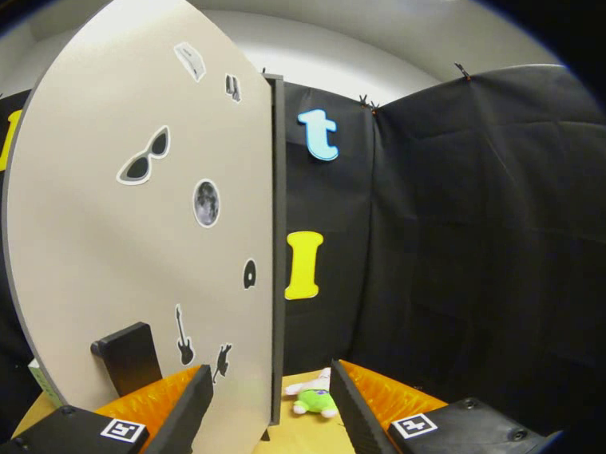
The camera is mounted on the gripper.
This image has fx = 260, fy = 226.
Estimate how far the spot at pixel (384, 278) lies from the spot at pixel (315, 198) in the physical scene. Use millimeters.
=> Roughly 451 mm in a straight line.
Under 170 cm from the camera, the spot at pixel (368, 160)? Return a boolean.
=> True
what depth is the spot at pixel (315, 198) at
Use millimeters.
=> Roughly 938 mm from the viewpoint.
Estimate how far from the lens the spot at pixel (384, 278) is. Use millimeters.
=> 999 mm from the camera.
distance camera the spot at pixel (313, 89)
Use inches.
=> It's roughly 36.4 in from the lens.
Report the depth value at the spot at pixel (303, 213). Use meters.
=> Somewhere near 0.923 m.
